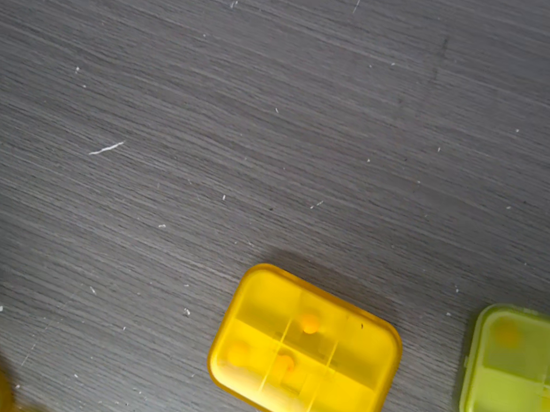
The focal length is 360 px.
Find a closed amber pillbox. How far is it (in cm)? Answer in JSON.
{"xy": [304, 353], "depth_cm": 19.6}
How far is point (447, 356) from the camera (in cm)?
21.1
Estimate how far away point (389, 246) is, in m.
0.219
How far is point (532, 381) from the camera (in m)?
0.186
